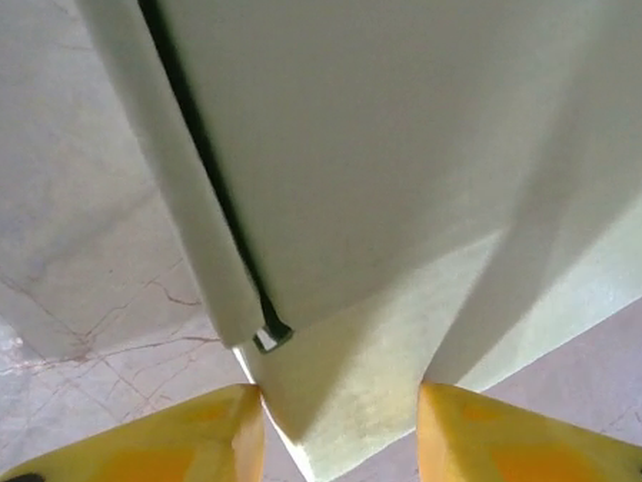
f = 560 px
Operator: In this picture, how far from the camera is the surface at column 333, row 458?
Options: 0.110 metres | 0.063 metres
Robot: 0.110 metres
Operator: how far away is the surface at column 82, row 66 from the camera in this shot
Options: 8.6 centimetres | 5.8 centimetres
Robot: 8.6 centimetres
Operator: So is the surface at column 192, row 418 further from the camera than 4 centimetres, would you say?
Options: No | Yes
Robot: Yes
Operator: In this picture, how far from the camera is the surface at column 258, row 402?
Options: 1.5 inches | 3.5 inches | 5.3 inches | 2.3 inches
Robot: 3.5 inches
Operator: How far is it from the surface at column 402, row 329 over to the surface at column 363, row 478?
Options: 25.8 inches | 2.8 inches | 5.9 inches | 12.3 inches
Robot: 2.8 inches
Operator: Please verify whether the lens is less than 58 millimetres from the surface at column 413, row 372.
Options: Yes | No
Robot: No
